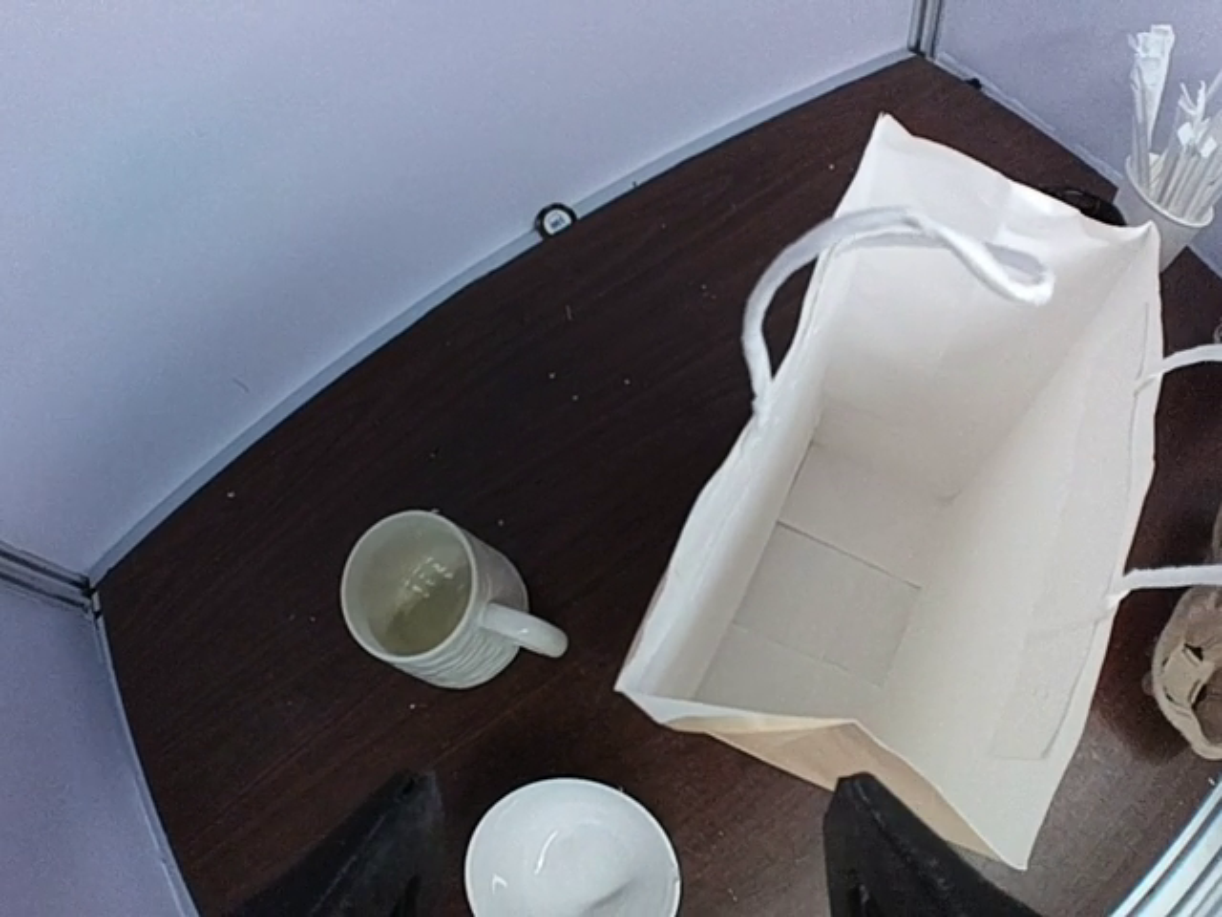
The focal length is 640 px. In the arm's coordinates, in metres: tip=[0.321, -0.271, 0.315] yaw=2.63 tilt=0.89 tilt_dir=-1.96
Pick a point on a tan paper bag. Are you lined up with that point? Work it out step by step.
Tan paper bag: at (892, 587)
Spot straight below the gripper: (707, 780)
Gap right in the image ≈ 0.126 m
Gap up in the image ≈ 0.115 m
Image right, in the arm's axes = (cos(yaw), sin(yaw)) = (cos(2.63), sin(2.63)) = (-0.872, 0.490)
Image up, in the arm's axes = (-sin(yaw), cos(yaw)) = (-0.490, -0.872)
Move = gap right × image right + gap up × image up = 0.126 × (-0.872, 0.490) + 0.115 × (-0.490, -0.872) = (-0.166, -0.039) m
Goal = tip + move = (0.321, -0.271) + (-0.166, -0.039) = (0.155, -0.310) m
Length of the move = √((-0.166)² + (-0.039)²) = 0.171 m
Lined up (within 0.02 m)? 0.171 ≥ 0.02, so no
